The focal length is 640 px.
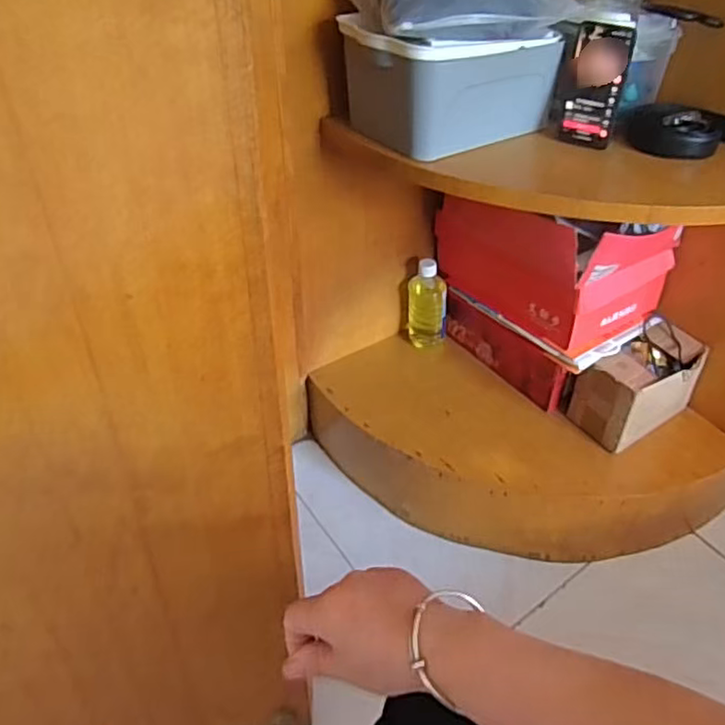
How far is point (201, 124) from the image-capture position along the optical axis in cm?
34.1

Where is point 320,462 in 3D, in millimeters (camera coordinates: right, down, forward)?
(-70, 174, 1172)

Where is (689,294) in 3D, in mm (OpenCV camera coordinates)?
(553, -115, 1016)

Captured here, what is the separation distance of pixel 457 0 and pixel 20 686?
2.936 feet

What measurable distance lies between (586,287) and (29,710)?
33.04 inches

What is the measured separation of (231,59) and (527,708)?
38.2 cm

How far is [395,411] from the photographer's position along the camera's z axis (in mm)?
1069

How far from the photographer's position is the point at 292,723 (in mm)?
826

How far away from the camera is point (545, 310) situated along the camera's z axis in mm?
962

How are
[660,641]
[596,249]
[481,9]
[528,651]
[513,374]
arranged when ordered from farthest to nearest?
[513,374] → [660,641] → [596,249] → [481,9] → [528,651]

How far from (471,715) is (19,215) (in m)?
0.39

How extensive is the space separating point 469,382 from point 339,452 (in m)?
0.27

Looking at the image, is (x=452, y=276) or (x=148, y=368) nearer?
(x=148, y=368)

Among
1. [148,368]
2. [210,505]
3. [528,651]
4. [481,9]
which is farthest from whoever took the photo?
[481,9]

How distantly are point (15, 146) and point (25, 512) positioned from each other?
319 mm

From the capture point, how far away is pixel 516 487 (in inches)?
37.32

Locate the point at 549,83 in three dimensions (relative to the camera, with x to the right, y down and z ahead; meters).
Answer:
(0.254, -0.379, 0.810)

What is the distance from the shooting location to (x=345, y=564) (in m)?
1.03

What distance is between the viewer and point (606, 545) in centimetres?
103.1

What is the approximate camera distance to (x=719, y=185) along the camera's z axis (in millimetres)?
786

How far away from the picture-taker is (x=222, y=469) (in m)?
0.53

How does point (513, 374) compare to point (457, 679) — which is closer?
point (457, 679)
